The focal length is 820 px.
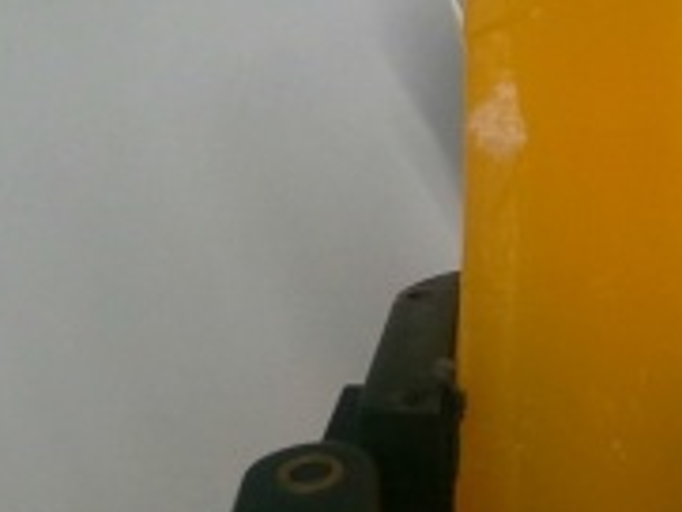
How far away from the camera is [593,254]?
0.080 meters

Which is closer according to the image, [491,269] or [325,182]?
[491,269]

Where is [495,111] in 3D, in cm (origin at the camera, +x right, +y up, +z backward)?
(1.7, 1.6, -8.7)

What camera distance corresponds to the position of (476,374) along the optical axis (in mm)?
81

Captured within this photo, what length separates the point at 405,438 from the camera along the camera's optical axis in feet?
0.252

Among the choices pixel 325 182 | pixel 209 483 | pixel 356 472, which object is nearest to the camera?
pixel 356 472

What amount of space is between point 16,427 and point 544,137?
206 mm

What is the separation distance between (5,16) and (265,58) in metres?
0.086

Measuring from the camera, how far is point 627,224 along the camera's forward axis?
0.080 metres

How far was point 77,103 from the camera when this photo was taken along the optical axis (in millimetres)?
280

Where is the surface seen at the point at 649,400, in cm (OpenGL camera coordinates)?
(3.0, -1.4, -7.5)

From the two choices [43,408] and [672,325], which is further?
[43,408]

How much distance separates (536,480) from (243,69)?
0.218m

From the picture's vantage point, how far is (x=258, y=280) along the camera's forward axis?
0.818ft

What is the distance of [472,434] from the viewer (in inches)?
3.12

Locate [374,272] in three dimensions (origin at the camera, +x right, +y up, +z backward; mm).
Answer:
(11, -5, -243)

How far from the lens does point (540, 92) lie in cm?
8.6

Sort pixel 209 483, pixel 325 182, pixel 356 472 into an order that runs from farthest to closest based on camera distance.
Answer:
1. pixel 325 182
2. pixel 209 483
3. pixel 356 472

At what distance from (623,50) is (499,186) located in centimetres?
2.0

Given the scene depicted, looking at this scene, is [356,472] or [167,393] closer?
[356,472]

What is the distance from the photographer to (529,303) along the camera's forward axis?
8.0cm

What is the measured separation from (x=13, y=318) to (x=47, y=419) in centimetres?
3.2
